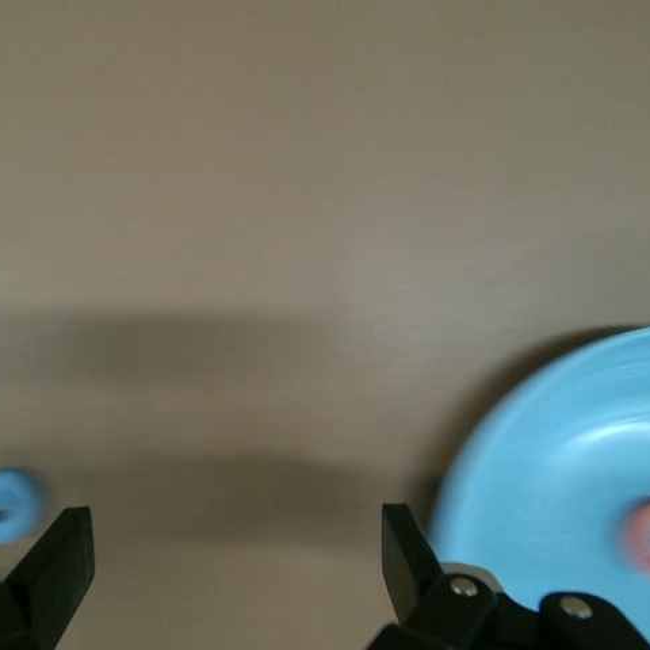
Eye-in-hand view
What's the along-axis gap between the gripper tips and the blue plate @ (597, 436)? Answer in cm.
5.2 centimetres.
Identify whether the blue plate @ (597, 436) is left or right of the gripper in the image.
Right.
